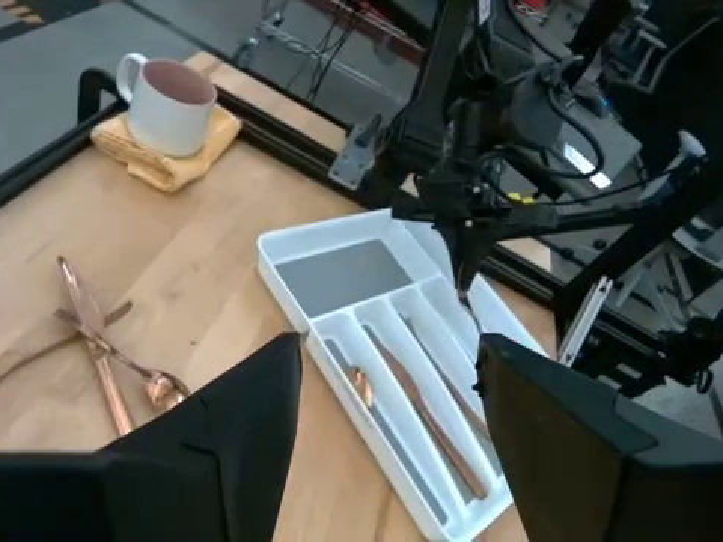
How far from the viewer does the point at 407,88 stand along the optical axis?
114.93 inches

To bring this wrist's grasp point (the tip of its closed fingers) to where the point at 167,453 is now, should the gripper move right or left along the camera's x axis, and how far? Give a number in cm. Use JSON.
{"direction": "left", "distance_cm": 3.0}

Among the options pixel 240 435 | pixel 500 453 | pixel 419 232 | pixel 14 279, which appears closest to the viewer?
pixel 240 435

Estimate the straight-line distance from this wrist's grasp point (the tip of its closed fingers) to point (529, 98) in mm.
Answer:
419

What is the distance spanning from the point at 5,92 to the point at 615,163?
78.75 inches

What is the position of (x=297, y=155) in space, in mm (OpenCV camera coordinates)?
(-101, -181, 767)

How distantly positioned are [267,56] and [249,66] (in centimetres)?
20.0

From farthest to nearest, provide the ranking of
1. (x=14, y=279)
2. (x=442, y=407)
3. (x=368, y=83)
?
(x=368, y=83), (x=442, y=407), (x=14, y=279)

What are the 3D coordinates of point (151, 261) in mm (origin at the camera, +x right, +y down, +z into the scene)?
(-237, -11, 543)

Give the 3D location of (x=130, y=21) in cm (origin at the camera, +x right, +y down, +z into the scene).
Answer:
(-113.4, -122.3, 235.1)

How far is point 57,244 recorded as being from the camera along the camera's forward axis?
50.3cm

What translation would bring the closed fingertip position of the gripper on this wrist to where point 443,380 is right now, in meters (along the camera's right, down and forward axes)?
(0.096, 0.118, 0.508)

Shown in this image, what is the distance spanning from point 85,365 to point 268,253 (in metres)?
0.236

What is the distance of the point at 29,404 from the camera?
0.399 m

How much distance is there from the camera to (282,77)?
249.1 centimetres

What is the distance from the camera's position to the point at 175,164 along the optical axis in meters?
0.610

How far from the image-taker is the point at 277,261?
0.613 metres

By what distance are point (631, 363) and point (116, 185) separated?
94.1 centimetres

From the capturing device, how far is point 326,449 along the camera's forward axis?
1.620ft

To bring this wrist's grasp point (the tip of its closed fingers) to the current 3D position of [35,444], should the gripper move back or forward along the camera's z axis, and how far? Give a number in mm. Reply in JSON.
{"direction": "forward", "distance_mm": 274}

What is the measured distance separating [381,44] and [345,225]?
8.783 feet

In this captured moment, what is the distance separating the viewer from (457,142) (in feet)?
1.739

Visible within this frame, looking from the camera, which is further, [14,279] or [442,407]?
[442,407]

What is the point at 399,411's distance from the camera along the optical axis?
53.3cm

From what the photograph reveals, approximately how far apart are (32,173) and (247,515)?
0.598m

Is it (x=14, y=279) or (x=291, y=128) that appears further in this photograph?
(x=291, y=128)
